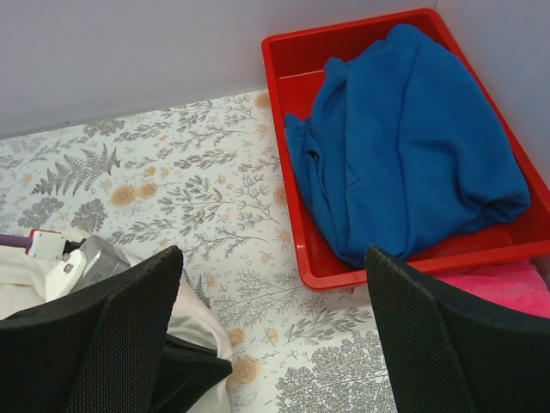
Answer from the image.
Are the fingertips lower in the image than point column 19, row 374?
no

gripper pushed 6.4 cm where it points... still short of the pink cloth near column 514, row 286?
yes

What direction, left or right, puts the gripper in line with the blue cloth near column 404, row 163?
right

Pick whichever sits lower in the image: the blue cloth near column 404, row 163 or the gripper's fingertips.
the gripper's fingertips

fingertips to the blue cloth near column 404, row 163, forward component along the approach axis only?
22.7 cm

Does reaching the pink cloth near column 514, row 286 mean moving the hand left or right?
right

